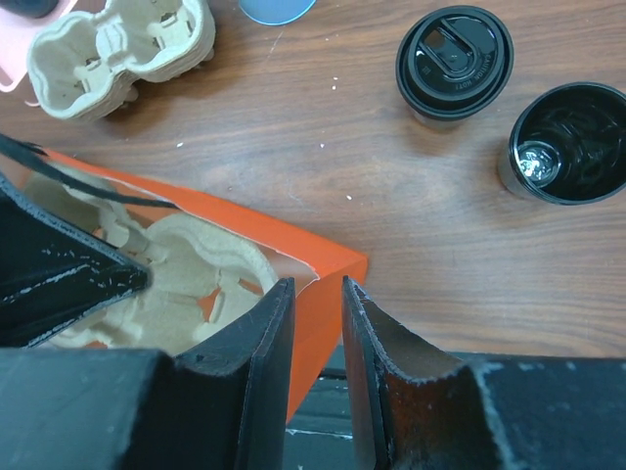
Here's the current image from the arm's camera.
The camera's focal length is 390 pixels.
From the viewpoint of this photo, the spot at pixel (266,304) is 11.5 cm away.
The spot at pixel (486,125) sits 39.0 cm from the camera.
Taking depth into account, the spot at pixel (486,125) and the spot at pixel (597,293) are 19.8 cm apart.
The camera sees the spot at pixel (362,236) at a depth of 41.8 cm.
